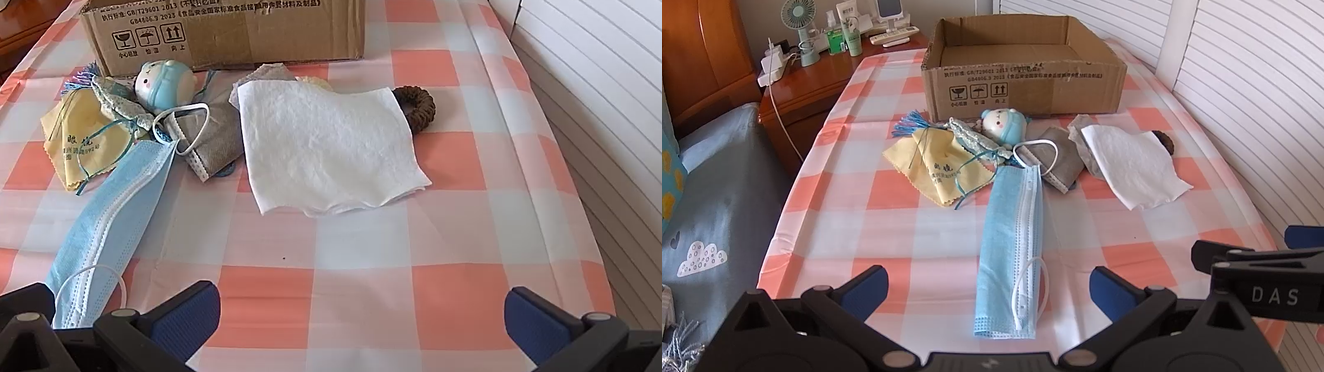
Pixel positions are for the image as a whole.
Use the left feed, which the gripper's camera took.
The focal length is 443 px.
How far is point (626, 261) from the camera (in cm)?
43.5
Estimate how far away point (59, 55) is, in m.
0.398
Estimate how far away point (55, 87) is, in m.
0.363
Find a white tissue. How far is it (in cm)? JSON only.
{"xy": [324, 147], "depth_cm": 28.8}
